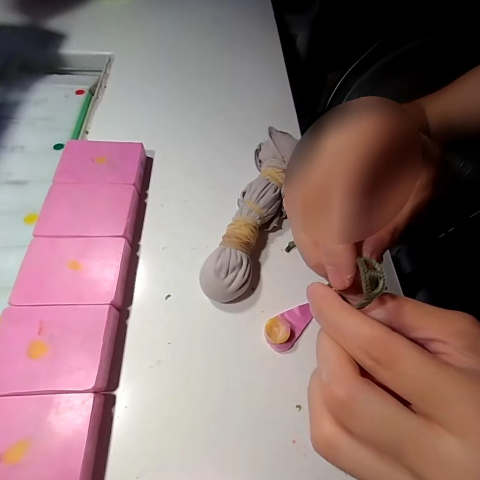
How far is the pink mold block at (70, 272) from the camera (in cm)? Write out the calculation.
Edge pixels: (19, 270), (127, 273)
Actual size ≈ 8.9 cm
Apparent size = sqrt((127 - 19)^2 + (273 - 270)^2) = 108 px
Focal length ≈ 280 px
Depth = focal length * actual size / apparent size = 280 * 8.9 / 108 = 23.1 cm
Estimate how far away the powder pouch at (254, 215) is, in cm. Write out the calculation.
Edge pixels: (292, 135), (214, 301)
Actual size ≈ 17.0 cm
Apparent size = sqrt((292 - 214)^2 + (301 - 135)^2) = 183 px
Depth = focal length * actual size / apparent size = 280 * 17.0 / 183 = 26.0 cm
